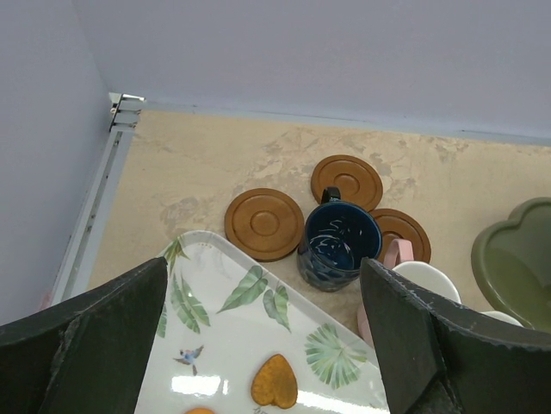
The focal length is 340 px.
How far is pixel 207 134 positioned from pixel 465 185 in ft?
1.398

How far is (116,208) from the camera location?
1.495 feet

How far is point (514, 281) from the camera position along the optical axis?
1.499 ft

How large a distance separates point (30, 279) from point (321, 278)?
0.341m

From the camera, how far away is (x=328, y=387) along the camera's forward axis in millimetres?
368

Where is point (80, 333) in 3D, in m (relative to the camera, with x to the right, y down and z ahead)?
(-0.050, 0.031, 0.083)

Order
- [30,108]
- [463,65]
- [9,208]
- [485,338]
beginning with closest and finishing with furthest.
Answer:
[485,338]
[9,208]
[30,108]
[463,65]

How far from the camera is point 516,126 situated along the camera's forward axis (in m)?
0.618

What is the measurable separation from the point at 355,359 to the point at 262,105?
0.423 metres

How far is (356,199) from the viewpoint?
0.496 meters

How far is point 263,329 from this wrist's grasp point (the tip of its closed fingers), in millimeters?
270

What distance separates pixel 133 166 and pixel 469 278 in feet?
1.660

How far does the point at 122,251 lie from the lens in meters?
0.426

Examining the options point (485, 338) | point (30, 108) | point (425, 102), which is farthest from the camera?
point (425, 102)

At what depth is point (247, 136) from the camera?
0.544 m

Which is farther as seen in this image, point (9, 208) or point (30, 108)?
point (30, 108)

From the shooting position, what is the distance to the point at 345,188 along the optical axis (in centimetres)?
50.6

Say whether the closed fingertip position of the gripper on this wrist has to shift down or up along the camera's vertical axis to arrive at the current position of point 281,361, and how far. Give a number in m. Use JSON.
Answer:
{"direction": "down", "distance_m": 0.141}

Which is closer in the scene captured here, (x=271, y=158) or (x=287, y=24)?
(x=287, y=24)

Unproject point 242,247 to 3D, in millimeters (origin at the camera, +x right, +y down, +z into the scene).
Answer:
(-50, 49, 437)

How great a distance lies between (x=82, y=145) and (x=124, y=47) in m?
0.160

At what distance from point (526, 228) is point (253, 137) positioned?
0.443 m

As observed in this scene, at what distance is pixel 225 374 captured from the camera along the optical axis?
0.363 m

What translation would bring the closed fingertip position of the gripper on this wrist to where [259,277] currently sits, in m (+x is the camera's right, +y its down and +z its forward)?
(-0.019, 0.060, 0.274)

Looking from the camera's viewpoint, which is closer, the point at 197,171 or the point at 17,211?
the point at 17,211

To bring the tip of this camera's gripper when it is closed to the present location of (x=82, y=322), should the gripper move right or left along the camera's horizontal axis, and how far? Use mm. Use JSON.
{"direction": "left", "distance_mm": 42}

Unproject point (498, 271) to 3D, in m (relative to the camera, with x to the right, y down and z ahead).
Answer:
(0.302, 0.085, 0.463)
